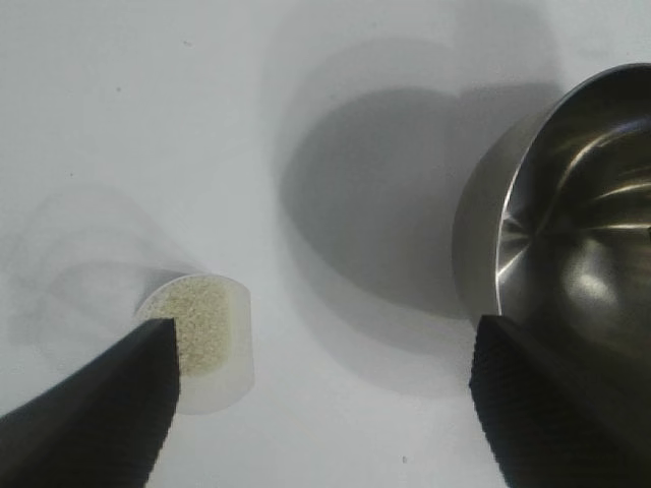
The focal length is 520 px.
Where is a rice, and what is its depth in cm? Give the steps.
Pixel: (198, 320)
Edges: (167, 284), (226, 359)
Apparent size = √((226 - 167)² + (359 - 284)²) = 95 px
Actual size ≈ 6.3 cm
Depth = focal length · actual size / apparent size = 520 · 6.3 / 95 = 34.5 cm
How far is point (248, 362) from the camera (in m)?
0.358
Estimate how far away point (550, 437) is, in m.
0.087
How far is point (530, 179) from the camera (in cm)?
38.0
